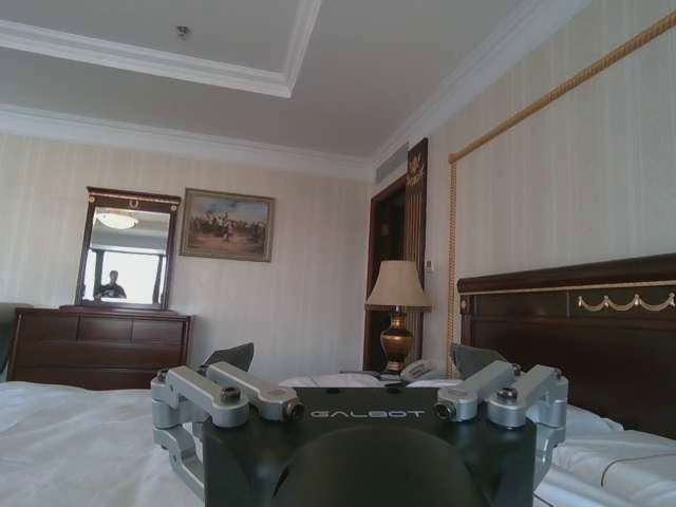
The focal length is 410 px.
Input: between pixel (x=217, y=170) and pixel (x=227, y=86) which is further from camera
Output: Pixel (x=217, y=170)
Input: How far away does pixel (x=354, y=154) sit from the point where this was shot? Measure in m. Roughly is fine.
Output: Approximately 4.0 meters
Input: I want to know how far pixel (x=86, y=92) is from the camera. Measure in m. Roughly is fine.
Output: Approximately 3.0 meters
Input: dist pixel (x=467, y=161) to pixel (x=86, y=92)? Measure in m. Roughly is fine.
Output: Approximately 2.7 meters
